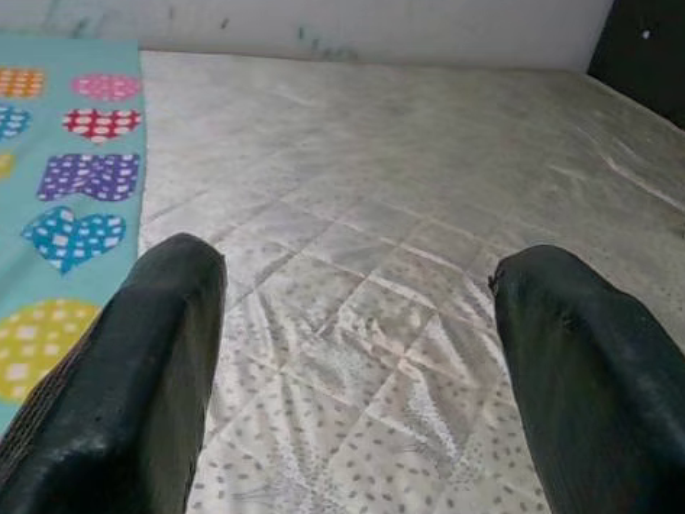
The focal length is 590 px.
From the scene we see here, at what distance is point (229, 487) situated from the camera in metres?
0.505

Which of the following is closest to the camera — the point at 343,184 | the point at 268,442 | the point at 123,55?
the point at 268,442

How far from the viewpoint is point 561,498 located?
0.082 metres

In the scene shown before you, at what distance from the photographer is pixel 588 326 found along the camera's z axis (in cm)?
7.6

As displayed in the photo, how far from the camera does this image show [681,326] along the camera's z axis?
0.810 metres

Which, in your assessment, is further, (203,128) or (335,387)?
(203,128)

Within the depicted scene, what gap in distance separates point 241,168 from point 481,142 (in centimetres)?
52.4

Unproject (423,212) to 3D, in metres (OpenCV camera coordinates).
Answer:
(0.127, -0.071, 0.934)

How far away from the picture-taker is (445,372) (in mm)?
657

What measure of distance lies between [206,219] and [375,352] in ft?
1.040

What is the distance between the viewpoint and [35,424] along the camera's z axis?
0.059 metres

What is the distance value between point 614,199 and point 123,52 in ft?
3.447

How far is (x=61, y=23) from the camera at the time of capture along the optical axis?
1.267 metres

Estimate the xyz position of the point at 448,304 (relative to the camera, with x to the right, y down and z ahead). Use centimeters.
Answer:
(13.3, 6.0, 75.5)

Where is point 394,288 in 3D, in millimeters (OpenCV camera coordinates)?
(67, 41, 763)

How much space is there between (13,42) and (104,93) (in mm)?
306

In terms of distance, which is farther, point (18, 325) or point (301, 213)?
point (301, 213)

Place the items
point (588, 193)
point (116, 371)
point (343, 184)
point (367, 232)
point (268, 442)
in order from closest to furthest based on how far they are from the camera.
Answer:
point (116, 371) < point (268, 442) < point (367, 232) < point (343, 184) < point (588, 193)

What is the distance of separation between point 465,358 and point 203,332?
628 mm

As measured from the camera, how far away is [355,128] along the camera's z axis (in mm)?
1156

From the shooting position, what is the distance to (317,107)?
47.88 inches

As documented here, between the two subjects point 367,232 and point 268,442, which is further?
point 367,232

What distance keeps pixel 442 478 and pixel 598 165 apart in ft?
2.904
